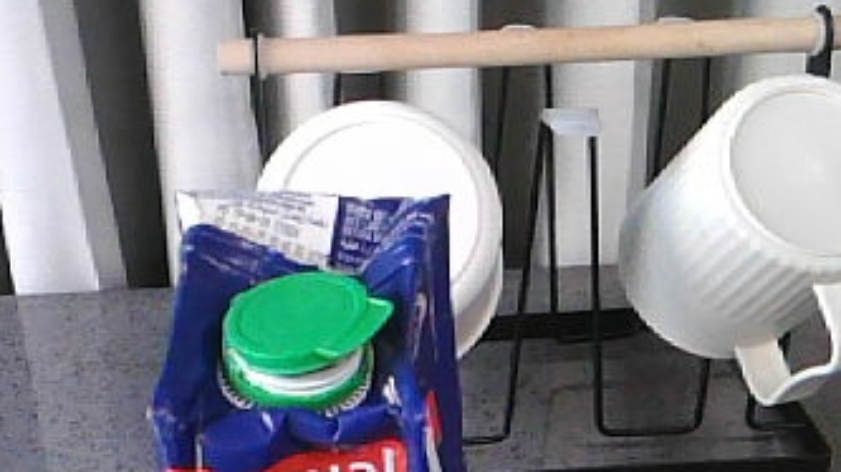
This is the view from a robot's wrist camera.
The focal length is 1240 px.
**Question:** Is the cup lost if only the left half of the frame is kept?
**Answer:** yes

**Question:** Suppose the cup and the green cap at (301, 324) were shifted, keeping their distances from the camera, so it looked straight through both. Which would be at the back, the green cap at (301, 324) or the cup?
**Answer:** the cup

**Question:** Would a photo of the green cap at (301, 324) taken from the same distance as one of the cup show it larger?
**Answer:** no

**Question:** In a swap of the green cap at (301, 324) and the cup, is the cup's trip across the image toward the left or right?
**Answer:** left

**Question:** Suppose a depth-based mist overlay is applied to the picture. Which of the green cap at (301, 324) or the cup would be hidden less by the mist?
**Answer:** the green cap

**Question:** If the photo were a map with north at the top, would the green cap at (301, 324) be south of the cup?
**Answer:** yes

